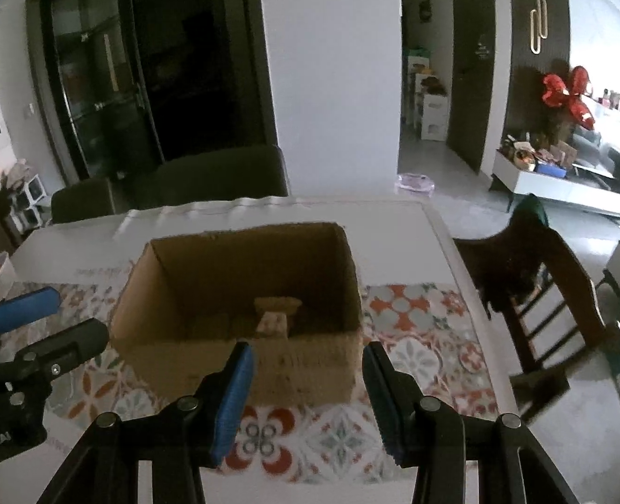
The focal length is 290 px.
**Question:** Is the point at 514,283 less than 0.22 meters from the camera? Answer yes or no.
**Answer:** No.

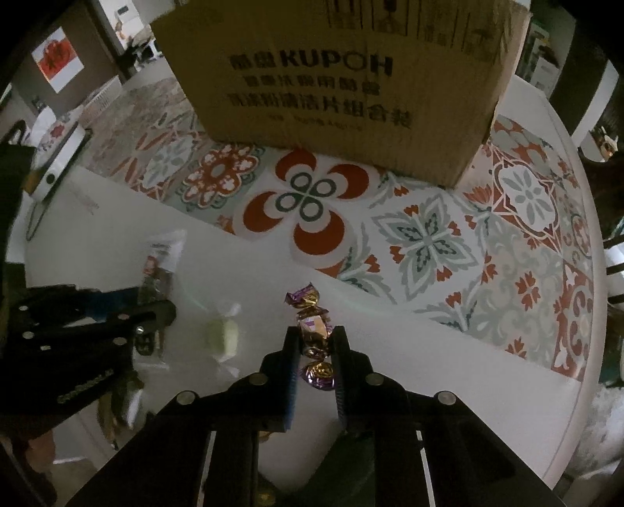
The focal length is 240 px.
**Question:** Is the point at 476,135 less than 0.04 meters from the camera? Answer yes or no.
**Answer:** No.

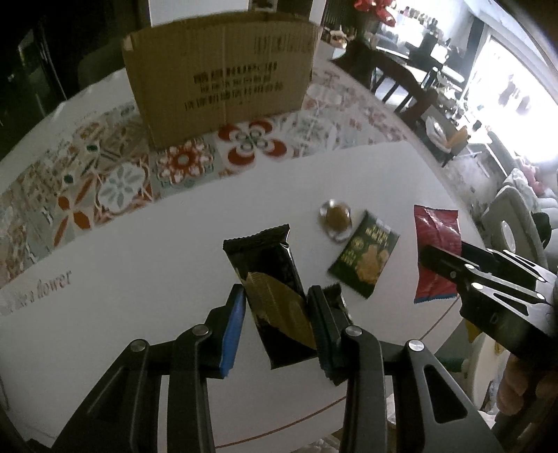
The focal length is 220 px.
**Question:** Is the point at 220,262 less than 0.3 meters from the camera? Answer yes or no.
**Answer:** Yes.

